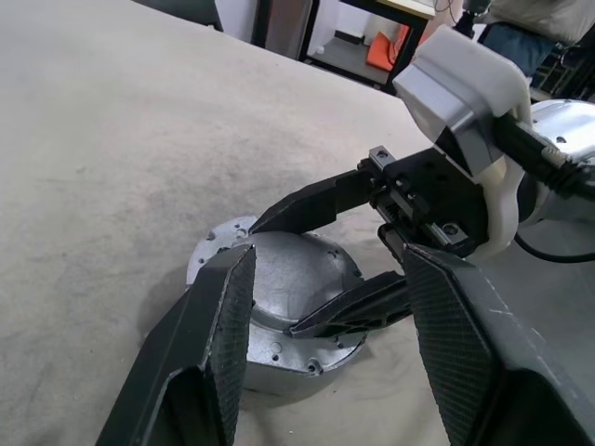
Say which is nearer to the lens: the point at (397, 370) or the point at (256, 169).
The point at (397, 370).

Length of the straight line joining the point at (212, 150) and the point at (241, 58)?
~246 millimeters.

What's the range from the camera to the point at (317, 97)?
~442 millimeters.

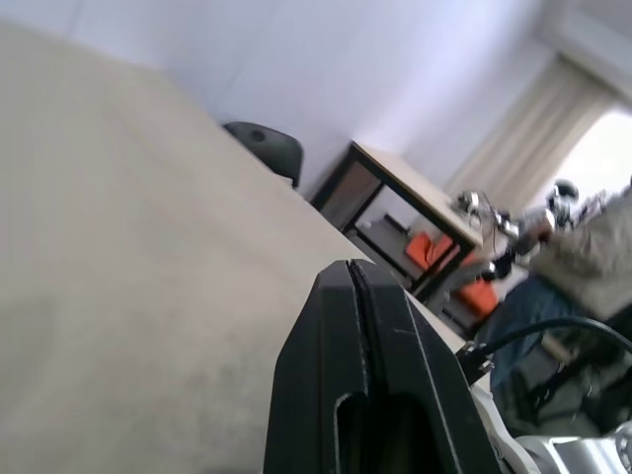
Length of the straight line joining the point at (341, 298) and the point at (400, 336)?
~14 millimeters.

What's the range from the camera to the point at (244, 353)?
~270 millimeters.

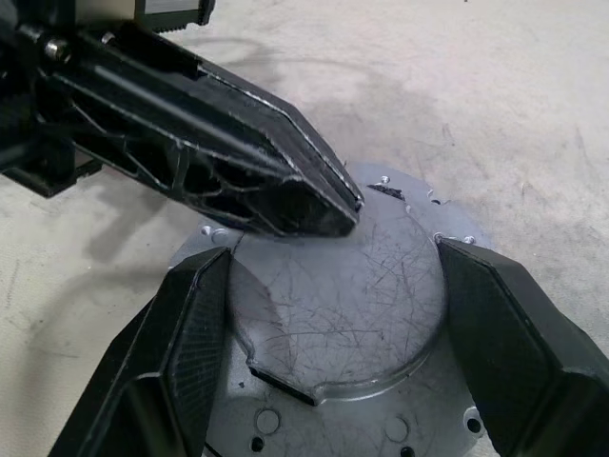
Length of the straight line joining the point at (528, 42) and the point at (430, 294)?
~269 millimeters.

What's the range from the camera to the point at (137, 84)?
~83 millimeters.

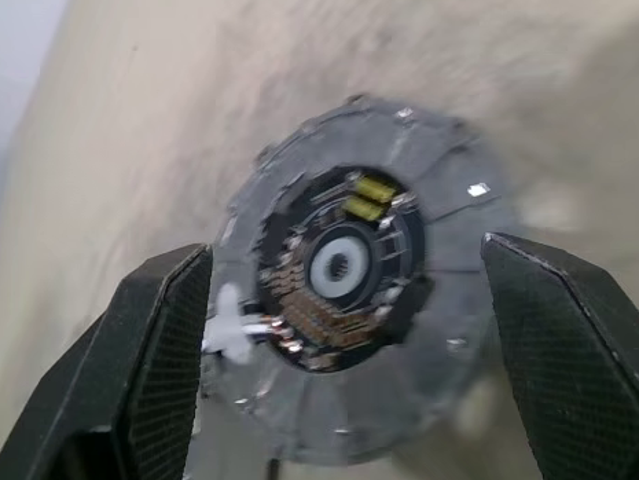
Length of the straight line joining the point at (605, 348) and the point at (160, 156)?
~259 millimeters.

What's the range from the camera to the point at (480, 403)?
~109 millimeters.

